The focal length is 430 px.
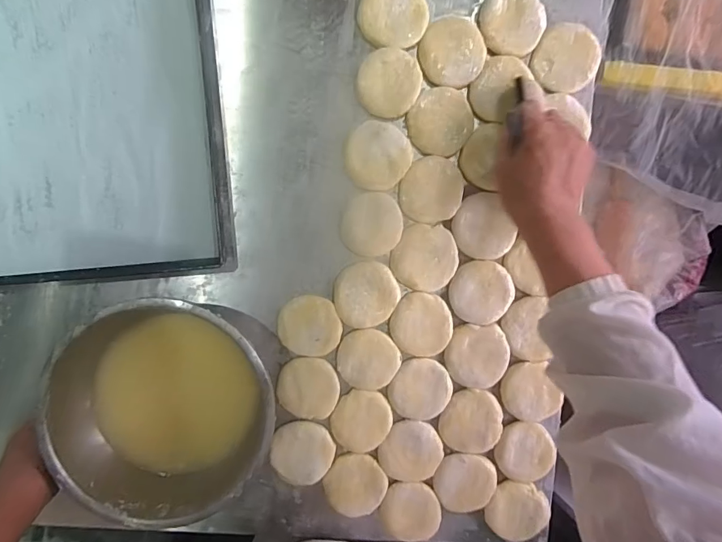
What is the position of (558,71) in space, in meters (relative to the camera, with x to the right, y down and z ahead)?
(0.256, -0.258, 0.585)

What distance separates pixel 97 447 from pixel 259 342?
0.213 metres

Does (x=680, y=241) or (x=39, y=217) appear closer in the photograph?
(x=39, y=217)

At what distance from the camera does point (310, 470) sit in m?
0.562

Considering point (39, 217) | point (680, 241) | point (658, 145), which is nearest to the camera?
point (39, 217)

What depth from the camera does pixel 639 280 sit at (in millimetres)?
759

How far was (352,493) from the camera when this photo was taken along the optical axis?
1.850 feet

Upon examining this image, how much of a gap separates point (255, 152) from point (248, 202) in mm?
65

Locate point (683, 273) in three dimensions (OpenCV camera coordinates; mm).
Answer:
(549, 5, 766)

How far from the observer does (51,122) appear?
0.525m

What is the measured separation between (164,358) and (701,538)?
50.4 cm

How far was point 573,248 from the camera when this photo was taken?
1.281 feet

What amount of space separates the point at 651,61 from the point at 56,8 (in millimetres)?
768

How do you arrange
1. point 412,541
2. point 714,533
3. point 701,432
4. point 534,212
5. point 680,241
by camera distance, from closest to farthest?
point 714,533 < point 701,432 < point 534,212 < point 412,541 < point 680,241

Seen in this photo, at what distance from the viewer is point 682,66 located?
616 millimetres

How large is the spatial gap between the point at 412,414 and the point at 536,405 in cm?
16.6

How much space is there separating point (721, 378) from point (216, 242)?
33.94 inches

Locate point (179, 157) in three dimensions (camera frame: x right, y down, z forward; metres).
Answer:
(-0.228, -0.142, 0.538)

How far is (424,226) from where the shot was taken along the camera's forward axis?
56.9cm

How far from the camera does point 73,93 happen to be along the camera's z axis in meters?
0.525

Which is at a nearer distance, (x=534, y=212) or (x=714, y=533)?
(x=714, y=533)

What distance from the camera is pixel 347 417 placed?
56.4cm

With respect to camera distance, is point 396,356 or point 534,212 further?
point 396,356
